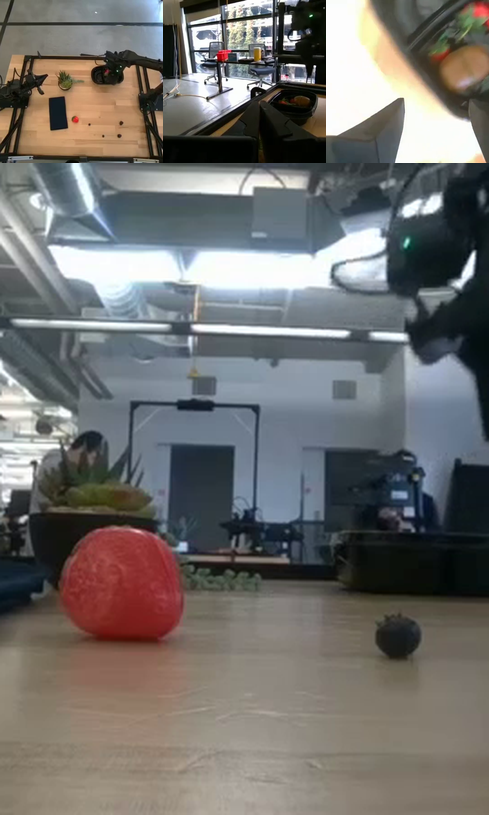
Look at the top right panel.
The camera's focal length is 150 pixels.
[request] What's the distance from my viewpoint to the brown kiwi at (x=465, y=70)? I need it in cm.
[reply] 18.2 cm
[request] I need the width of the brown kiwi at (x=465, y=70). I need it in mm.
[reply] 66 mm
